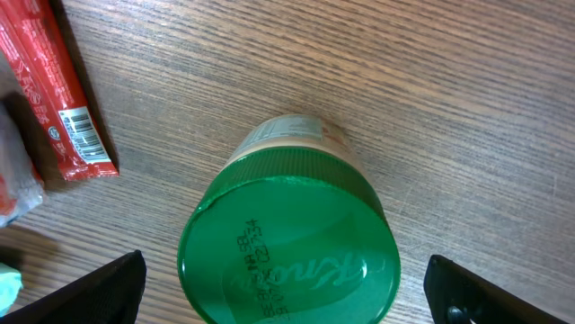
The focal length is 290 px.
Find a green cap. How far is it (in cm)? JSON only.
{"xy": [288, 256], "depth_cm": 7.9}
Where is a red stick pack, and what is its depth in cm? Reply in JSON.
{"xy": [32, 46], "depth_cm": 13.9}
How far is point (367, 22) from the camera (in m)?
0.135
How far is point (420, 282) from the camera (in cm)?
18.3
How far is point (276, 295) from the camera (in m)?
0.083
